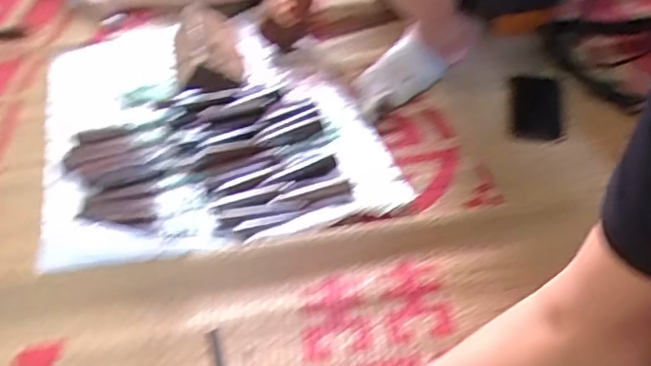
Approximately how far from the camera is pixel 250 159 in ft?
2.667

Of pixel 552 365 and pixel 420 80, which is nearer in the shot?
pixel 552 365

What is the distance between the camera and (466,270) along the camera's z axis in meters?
0.667

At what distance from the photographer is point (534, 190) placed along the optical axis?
29.47 inches

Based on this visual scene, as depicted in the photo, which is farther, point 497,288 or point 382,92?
point 382,92

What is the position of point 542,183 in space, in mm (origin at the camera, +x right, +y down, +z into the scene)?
(287, 1, 756)

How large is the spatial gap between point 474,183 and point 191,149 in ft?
1.354

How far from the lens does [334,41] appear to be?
104.4cm

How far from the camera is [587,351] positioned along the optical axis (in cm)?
35.9

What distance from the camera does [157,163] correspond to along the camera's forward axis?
2.759ft

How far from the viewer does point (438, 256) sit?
2.247ft

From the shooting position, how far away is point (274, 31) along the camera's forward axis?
981 mm

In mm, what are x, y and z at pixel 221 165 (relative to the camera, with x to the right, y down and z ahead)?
(-148, -25, 811)

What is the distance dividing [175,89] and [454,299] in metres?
0.569

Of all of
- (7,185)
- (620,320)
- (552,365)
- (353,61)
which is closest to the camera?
(620,320)

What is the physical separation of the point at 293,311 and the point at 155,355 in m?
0.159

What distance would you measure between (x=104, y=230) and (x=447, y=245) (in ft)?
1.378

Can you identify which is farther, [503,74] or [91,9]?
[91,9]

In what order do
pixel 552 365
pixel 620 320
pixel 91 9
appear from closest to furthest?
pixel 620 320, pixel 552 365, pixel 91 9

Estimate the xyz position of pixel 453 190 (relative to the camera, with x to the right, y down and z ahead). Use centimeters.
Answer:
(17.1, 1.0, 76.7)

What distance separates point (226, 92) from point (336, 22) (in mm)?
308

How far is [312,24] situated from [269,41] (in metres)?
0.112

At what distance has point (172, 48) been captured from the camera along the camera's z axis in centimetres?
98.6
